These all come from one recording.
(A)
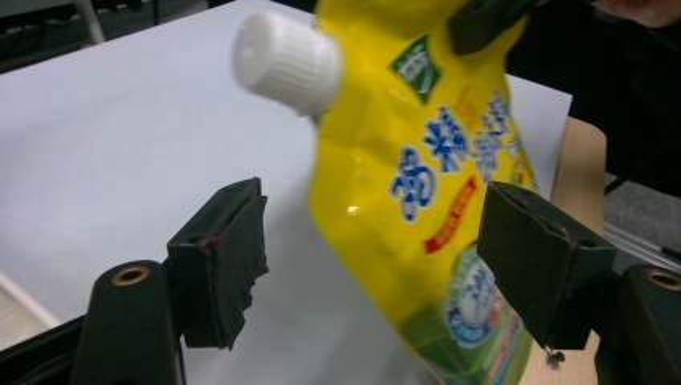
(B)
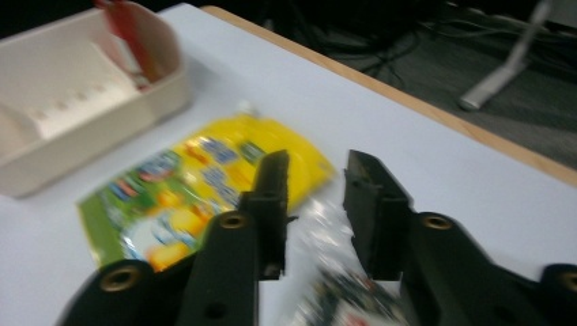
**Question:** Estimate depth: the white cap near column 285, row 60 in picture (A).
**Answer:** 9.5 cm

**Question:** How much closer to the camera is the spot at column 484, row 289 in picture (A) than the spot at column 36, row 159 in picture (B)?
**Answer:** 13.3 cm

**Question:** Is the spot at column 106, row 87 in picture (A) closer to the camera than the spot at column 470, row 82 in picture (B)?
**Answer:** yes

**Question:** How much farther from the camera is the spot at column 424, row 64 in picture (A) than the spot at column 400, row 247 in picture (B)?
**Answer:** 5.6 cm

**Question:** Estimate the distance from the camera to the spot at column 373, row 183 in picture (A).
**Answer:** 11.0 cm

